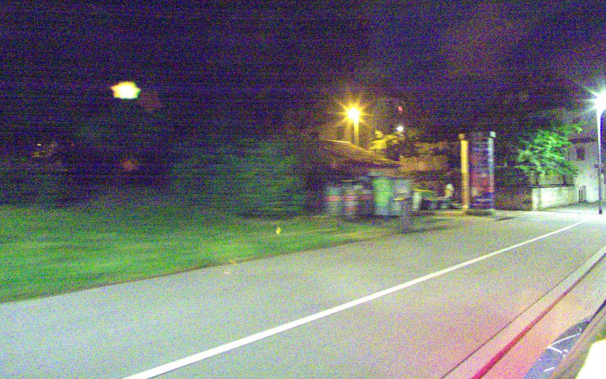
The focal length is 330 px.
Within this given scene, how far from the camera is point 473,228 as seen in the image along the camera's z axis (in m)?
11.7

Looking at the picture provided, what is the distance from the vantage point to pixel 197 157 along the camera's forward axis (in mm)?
12352

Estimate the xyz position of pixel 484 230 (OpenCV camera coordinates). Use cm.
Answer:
(602, 130, 1122)

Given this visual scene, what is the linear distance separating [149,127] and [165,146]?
297 cm

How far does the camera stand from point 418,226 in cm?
1225

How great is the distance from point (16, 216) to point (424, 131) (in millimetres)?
28271

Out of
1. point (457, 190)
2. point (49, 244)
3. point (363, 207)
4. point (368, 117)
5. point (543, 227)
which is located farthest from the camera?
point (368, 117)

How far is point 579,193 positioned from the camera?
28.1m

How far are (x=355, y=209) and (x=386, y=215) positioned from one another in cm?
192

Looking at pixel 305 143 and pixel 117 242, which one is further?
pixel 305 143

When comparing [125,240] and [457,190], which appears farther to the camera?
[457,190]

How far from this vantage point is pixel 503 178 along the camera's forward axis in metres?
21.2

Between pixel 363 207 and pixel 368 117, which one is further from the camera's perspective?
pixel 368 117

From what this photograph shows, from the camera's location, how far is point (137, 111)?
438 inches

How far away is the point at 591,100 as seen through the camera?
31860mm

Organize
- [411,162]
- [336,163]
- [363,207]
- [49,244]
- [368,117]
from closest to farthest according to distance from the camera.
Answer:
[49,244]
[363,207]
[336,163]
[411,162]
[368,117]

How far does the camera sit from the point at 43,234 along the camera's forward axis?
8.32 meters

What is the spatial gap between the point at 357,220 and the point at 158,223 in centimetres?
761

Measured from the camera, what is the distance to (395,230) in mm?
10918

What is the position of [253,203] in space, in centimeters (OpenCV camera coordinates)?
(-179, 50, 1192)

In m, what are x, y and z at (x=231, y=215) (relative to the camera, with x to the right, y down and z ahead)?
(-2.64, 0.92, 12.05)

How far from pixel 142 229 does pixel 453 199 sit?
63.9 ft

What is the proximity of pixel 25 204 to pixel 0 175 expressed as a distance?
3.82ft
